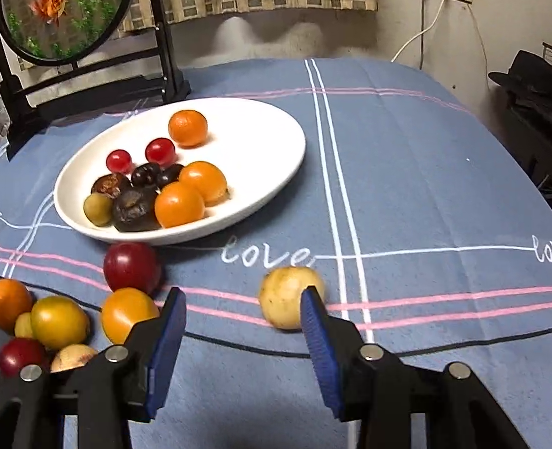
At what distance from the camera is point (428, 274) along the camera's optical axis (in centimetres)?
18.5

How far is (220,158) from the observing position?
31.0 cm

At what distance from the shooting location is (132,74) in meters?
0.996

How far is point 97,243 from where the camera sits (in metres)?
0.234

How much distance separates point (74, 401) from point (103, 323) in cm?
10.3

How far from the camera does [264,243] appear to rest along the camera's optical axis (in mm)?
223

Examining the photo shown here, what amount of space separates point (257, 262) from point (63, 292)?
15.7cm

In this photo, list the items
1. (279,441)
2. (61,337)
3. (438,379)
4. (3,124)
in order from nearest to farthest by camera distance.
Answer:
(438,379)
(279,441)
(61,337)
(3,124)

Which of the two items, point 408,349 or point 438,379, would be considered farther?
point 408,349

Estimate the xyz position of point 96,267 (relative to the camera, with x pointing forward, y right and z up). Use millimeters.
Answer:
(214, -143, -36)

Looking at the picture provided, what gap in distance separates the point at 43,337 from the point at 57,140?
0.404 meters

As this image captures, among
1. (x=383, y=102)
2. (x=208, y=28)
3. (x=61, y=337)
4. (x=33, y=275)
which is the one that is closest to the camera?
(x=61, y=337)

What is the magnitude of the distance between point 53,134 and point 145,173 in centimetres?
34.8

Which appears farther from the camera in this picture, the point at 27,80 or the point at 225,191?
the point at 27,80

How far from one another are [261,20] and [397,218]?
0.954m

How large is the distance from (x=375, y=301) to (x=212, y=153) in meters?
0.225

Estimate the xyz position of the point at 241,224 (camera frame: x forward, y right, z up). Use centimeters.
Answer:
(23.7, -2.6, 0.0)

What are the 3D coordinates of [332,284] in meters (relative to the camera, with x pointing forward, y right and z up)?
(0.193, 0.036, -0.038)

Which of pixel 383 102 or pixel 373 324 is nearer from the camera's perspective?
pixel 373 324

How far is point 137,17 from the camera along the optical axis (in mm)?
736

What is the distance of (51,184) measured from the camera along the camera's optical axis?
11.97 inches

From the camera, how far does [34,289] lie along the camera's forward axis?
0.195 metres

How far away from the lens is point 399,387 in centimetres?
6.4
